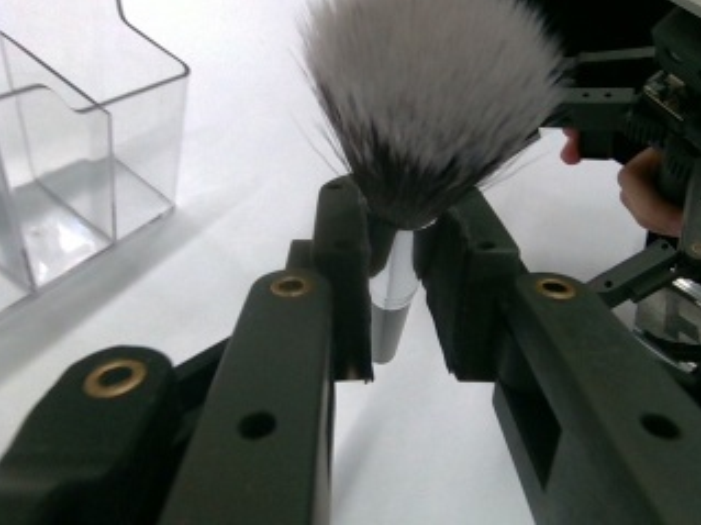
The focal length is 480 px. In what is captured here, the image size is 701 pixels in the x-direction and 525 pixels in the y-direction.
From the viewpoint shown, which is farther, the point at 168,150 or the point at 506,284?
the point at 168,150

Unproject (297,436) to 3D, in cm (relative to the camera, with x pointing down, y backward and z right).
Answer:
(1.9, -5.3, -0.6)

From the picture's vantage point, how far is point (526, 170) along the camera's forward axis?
1.400 ft

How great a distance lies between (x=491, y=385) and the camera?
263 millimetres

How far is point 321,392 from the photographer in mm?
60

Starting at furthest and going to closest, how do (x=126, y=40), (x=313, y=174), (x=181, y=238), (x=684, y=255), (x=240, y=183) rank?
(x=313, y=174) → (x=240, y=183) → (x=181, y=238) → (x=126, y=40) → (x=684, y=255)

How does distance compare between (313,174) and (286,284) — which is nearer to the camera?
(286,284)

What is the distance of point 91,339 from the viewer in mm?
211

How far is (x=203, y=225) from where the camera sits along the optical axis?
0.27 meters

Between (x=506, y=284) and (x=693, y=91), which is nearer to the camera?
(x=506, y=284)

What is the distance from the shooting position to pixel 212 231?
0.27m

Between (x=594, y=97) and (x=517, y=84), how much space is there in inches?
7.22

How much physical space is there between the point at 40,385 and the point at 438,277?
0.571ft

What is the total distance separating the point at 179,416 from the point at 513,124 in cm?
7.0

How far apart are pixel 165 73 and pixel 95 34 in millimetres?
40

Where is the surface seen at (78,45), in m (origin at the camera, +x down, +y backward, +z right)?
(-0.098, -0.217, -0.122)

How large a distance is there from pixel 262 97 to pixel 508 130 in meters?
0.31

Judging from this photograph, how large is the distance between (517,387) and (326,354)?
0.125 ft

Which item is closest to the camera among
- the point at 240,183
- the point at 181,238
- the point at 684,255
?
the point at 684,255

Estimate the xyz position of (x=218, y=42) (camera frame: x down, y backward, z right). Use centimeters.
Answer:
(-17.8, -38.9, -10.6)

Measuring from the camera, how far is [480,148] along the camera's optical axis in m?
0.08

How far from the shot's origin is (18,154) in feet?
0.52

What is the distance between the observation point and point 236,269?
25.8cm
